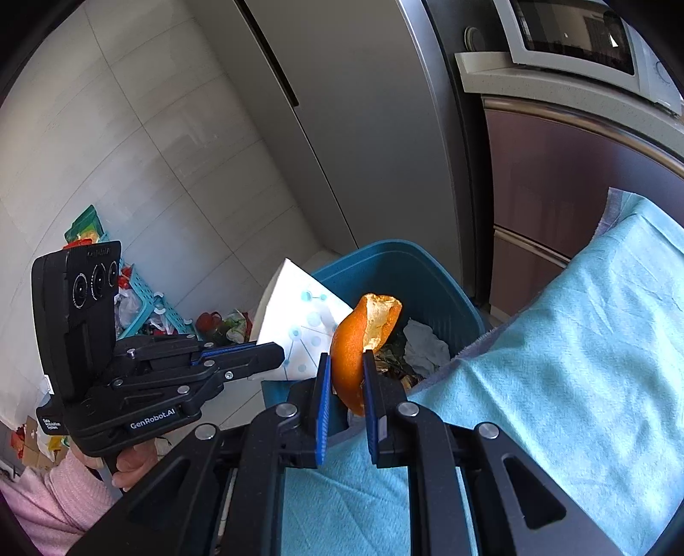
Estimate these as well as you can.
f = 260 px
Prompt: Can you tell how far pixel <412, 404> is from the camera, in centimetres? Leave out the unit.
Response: 8.0

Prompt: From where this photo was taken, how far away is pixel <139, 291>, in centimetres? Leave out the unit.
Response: 83.6

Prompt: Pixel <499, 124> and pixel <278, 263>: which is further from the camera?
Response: pixel <278, 263>

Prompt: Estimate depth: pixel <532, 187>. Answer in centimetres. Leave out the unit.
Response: 39.4

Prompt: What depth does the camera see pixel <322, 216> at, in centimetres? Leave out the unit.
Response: 116.8

